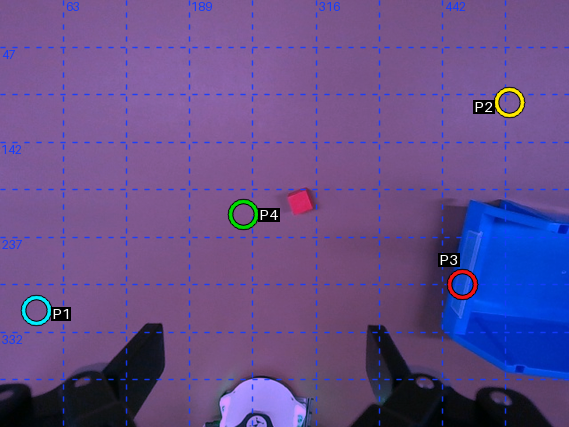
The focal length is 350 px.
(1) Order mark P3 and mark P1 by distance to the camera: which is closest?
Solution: mark P3
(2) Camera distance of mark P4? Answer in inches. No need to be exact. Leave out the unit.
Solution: 25
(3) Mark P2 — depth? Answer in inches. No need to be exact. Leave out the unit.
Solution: 22
